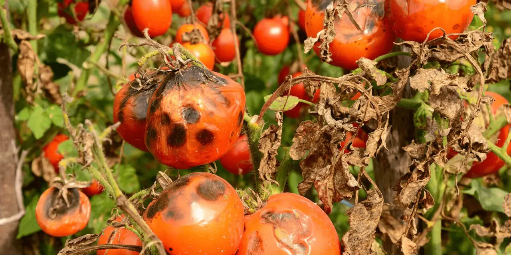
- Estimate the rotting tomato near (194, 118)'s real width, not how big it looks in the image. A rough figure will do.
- around 7cm
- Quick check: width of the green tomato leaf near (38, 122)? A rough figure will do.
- around 3cm
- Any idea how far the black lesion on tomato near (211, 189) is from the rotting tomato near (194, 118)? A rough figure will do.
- around 5cm
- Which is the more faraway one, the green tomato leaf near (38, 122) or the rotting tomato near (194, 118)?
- the green tomato leaf
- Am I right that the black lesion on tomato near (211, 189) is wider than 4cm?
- nope
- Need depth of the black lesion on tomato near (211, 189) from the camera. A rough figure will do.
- around 45cm
